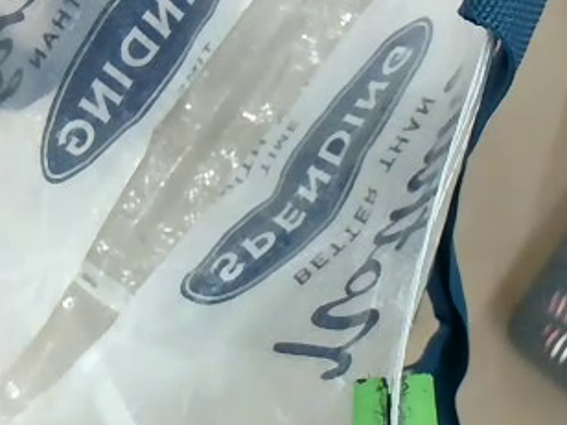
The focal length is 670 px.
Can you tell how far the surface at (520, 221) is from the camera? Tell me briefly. Estimated at 14.4 inches.
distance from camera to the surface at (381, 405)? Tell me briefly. Looks like 5.0 inches.
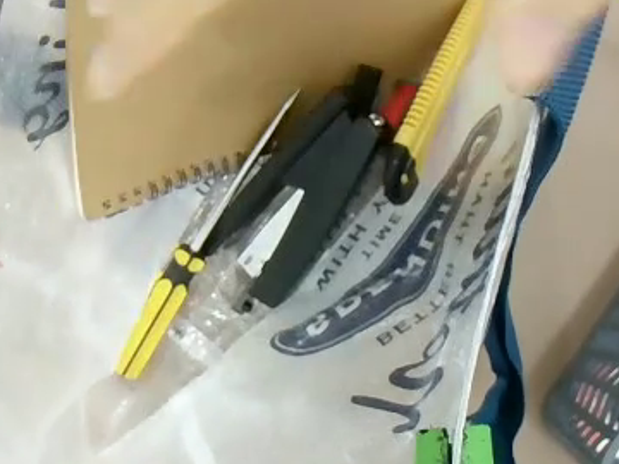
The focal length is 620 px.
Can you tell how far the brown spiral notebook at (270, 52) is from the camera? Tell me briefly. Estimated at 11.3 inches.
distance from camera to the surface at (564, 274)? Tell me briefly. Looks like 14.1 inches.
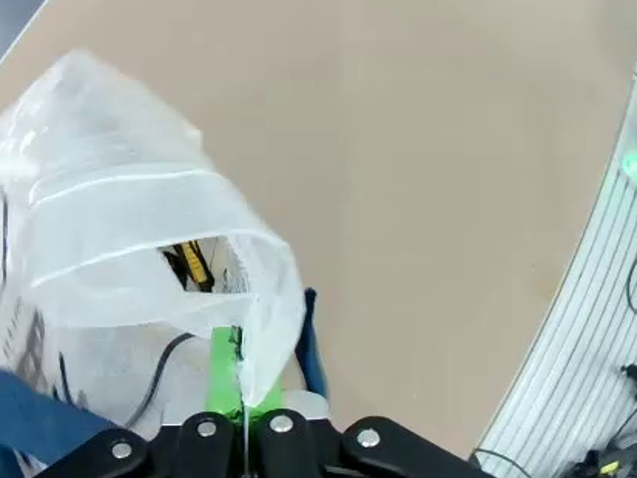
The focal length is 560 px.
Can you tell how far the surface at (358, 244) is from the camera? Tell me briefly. Estimated at 20.2 inches.
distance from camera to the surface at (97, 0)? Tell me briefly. Looks like 16.2 inches.
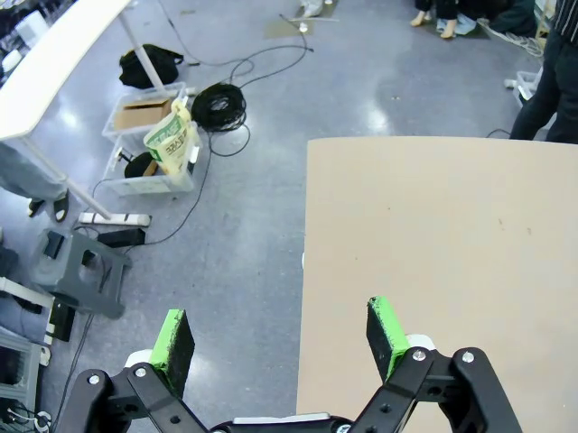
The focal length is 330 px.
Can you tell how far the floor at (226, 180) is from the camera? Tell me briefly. Estimated at 67.0 inches.
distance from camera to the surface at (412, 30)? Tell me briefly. Looks like 79.9 inches.
